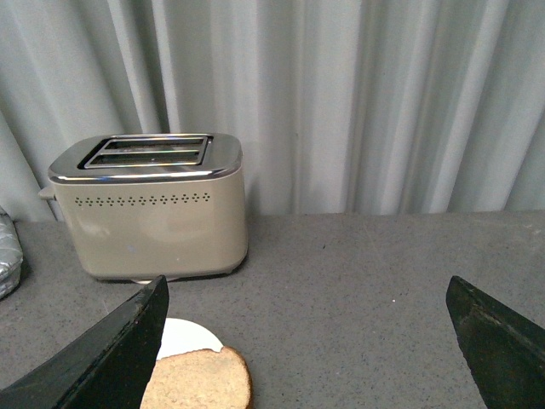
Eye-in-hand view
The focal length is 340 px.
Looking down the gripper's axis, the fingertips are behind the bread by 14.1 cm.
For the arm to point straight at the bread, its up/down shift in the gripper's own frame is 26.2 cm down.
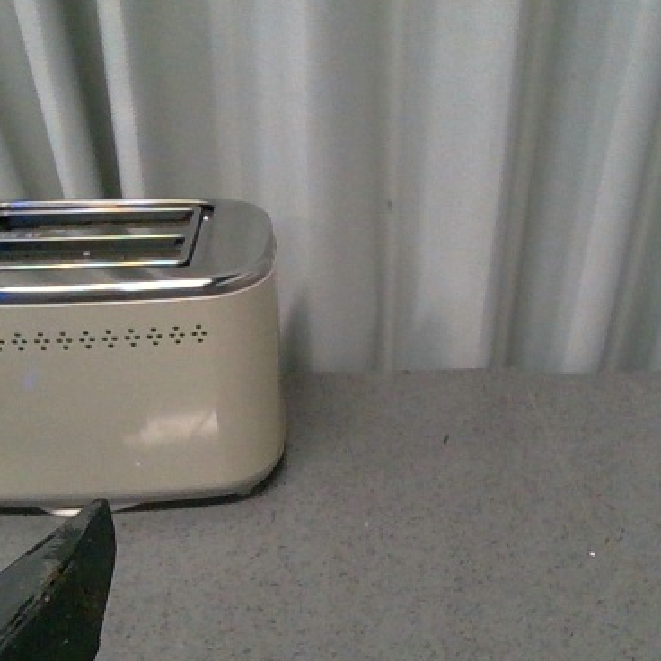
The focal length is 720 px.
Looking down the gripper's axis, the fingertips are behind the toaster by 30.2 cm.
